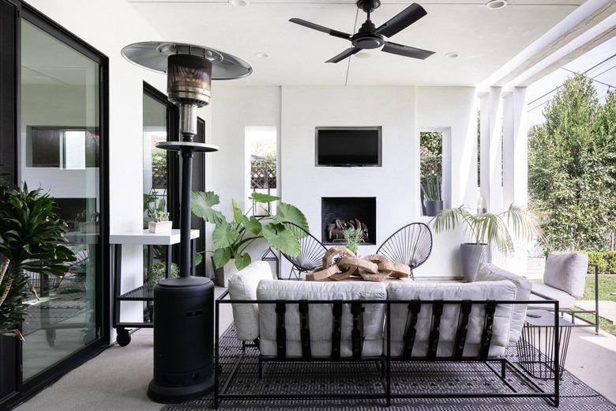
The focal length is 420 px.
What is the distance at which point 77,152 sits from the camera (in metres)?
2.95

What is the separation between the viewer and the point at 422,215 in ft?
21.9

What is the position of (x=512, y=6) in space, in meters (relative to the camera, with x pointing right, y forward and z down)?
(1.79, 3.66, -1.74)

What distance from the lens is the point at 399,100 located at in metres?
6.21

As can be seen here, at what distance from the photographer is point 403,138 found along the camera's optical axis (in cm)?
620

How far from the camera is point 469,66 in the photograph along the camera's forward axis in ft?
17.6

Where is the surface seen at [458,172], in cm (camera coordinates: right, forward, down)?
(226, 629, -49)

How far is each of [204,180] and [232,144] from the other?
2.34 feet

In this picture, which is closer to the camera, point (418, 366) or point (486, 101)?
point (418, 366)

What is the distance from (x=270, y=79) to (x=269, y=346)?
14.4 feet

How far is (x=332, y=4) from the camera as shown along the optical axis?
143 inches

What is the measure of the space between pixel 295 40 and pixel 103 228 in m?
2.70

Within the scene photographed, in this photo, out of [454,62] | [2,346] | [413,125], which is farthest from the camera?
[413,125]

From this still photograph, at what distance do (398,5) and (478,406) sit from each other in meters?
3.14

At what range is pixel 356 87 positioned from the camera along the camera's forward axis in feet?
20.4

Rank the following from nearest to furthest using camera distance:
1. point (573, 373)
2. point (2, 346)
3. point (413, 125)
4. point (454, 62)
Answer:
point (2, 346)
point (573, 373)
point (454, 62)
point (413, 125)

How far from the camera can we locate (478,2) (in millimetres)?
3580

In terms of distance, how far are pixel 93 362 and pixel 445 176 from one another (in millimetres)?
5310

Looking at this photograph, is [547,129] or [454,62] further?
[547,129]

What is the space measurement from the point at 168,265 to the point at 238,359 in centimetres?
112

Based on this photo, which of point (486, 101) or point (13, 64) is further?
point (486, 101)

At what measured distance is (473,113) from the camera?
6.30 metres

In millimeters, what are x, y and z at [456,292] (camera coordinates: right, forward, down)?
(806, 2279, 471)
